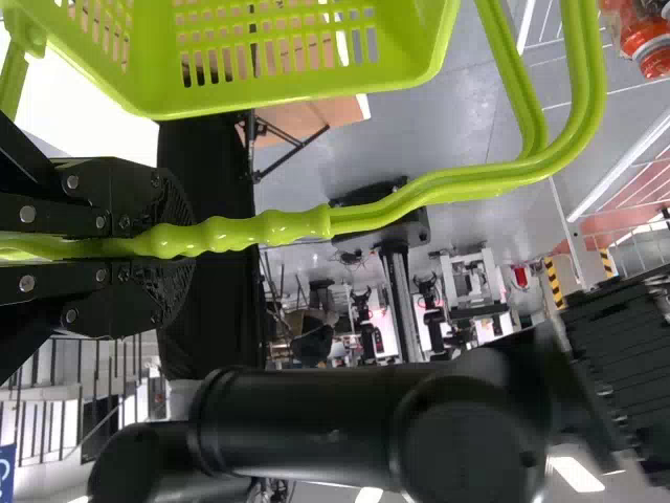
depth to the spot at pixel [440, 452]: 7.9 inches
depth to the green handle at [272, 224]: 6.6 inches
